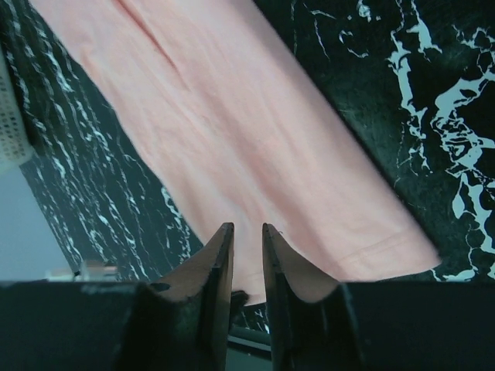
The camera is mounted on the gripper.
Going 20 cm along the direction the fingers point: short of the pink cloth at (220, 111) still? No
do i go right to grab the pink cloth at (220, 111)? No
